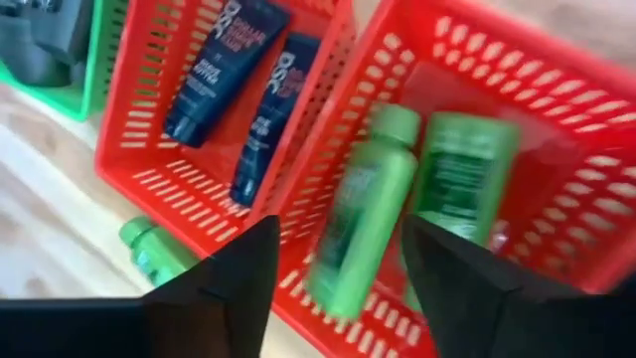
Q1. Depth-wise, point (161,152) or point (481,161): which comes first? Answer in a sentence.
A1. Looking at point (161,152) and point (481,161), the camera sits closer to point (481,161).

Q2. Depth-wise, point (491,93) or point (127,95): which comes first? Answer in a sentence.
A2. Looking at point (491,93) and point (127,95), the camera sits closer to point (491,93).

Q3. Measure point (481,161) to point (161,152), straight line. Answer in a sentence.
A3. A string stretched from point (481,161) to point (161,152) would measure 20 cm.

Q4. How far into the scene is point (359,172), counting from the camera? Answer in a sentence.
A4. Point (359,172) has a depth from the camera of 15 cm.

